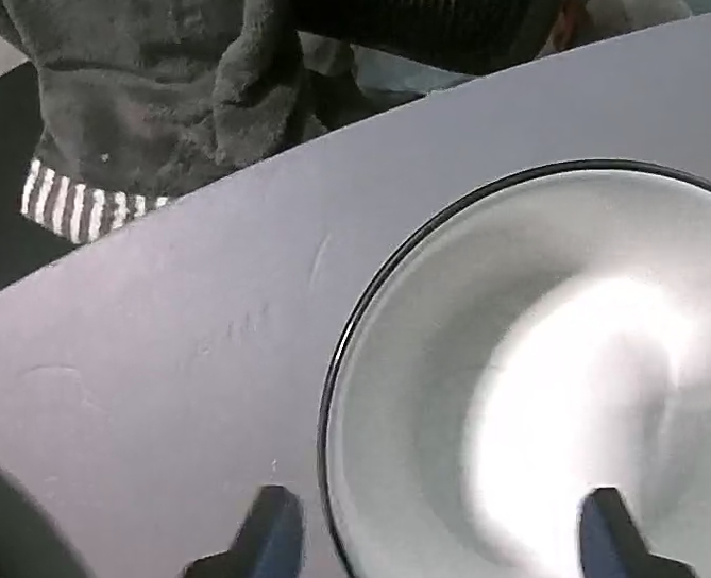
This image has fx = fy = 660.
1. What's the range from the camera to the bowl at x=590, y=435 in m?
0.158 m
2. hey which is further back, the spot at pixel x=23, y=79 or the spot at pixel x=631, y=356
the spot at pixel x=23, y=79
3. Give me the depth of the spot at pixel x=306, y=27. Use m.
0.355 m
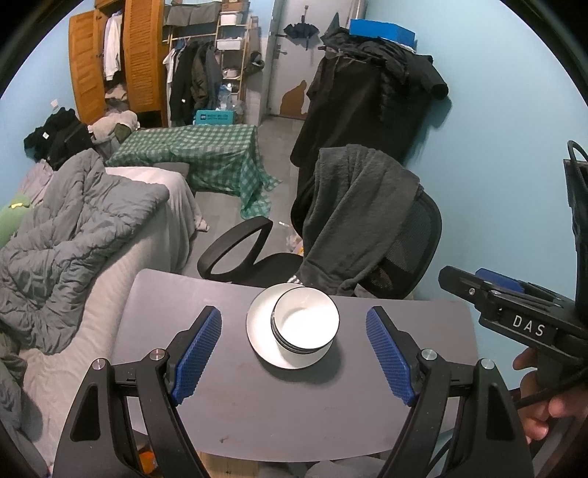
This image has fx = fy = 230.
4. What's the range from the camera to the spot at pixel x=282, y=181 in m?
1.738 m
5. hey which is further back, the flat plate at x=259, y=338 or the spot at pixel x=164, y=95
the spot at pixel x=164, y=95
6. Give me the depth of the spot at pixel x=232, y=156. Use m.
1.327 m
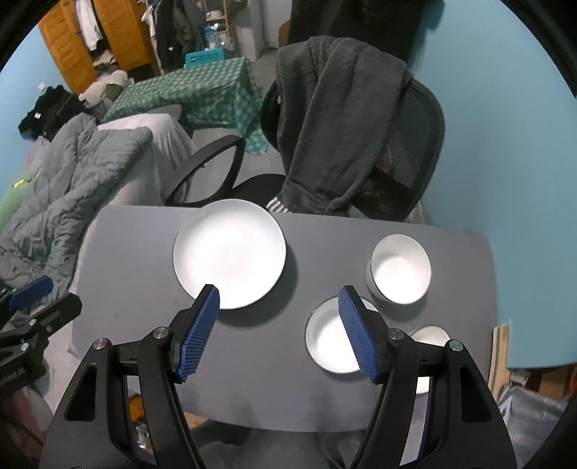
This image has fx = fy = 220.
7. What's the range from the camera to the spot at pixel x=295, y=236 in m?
0.367 m
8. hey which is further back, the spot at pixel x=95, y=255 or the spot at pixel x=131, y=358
the spot at pixel x=95, y=255
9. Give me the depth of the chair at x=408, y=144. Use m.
0.349 m
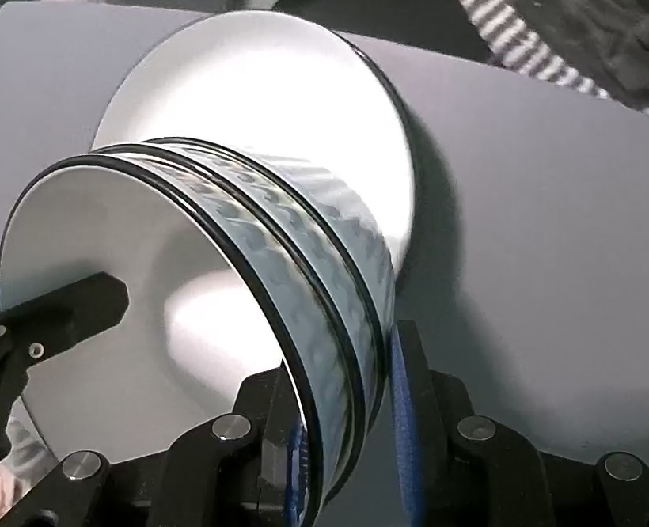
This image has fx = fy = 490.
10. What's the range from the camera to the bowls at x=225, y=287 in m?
0.158 m
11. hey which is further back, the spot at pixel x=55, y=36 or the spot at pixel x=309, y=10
the spot at pixel x=309, y=10
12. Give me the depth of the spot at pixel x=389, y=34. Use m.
0.424 m
